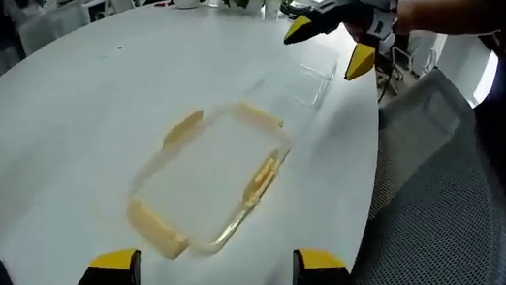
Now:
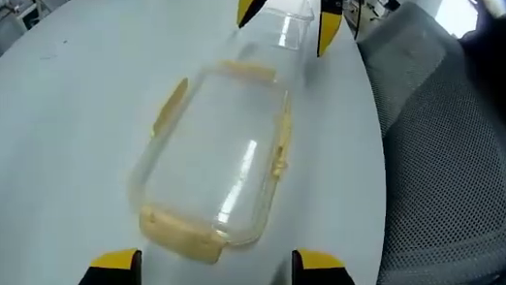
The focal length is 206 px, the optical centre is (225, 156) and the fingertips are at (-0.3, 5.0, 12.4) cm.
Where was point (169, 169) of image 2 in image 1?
[165, 178]
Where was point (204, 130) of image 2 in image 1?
[203, 156]
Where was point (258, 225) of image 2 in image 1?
[221, 240]
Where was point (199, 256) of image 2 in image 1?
[164, 248]
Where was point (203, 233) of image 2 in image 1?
[174, 231]
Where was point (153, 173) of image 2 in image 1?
[151, 178]
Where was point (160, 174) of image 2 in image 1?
[157, 180]
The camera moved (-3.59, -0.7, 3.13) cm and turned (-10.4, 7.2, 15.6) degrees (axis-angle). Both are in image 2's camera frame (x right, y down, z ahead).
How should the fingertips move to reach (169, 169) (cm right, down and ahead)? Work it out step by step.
In image 1: (165, 178)
Lens distortion: small
Without the rotation = (165, 178) rotated by (10.4, -7.2, -15.6) degrees = (140, 161)
Shift in x = 140 - 169 = -29 px
Pixels from centre = 140 - 225 = -85 px
Depth = (focal length * move right - pixels from centre * move ahead) / shift = (206 * (-3.59) - (-85) * 3.13) / (-29) = (-739.54 - (-266.05)) / (-29) = -473.49 / (-29) = 16.3 cm
Right of the camera: about -4.6 cm
Down from the camera: about 1.0 cm
From the fingertips = (right, down, depth) - fingertips = (-4.6, 1.0, 16.3) - (-0.3, 5.0, 12.4) = (-4.3, -4.0, 3.9) cm
Between the fingers? no
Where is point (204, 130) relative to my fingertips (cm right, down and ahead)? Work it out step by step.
In image 1: (203, 156)
Lens distortion: small
Without the rotation = (203, 156) rotated by (10.4, -7.2, -15.6) degrees = (172, 128)
Shift in x = 172 - 204 = -32 px
Pixels from centre = 172 - 225 = -53 px
Depth = (focal length * move right - pixels from centre * move ahead) / shift = (206 * (-3.59) - (-53) * 3.13) / (-32) = (-739.54 - (-165.89)) / (-32) = -573.65 / (-32) = 17.9 cm
Right of the camera = (x - centre x) * depth / focal length = (204 - 225) * 17.9 / 206 = -1.8 cm
Down from the camera = (y - centre y) * depth / focal length = (130 - 156) * 17.9 / 206 = -2.3 cm
From the fingertips = (right, down, depth) - fingertips = (-1.8, -2.3, 17.9) - (-0.3, 5.0, 12.4) = (-1.5, -7.3, 5.5) cm
Between the fingers? no
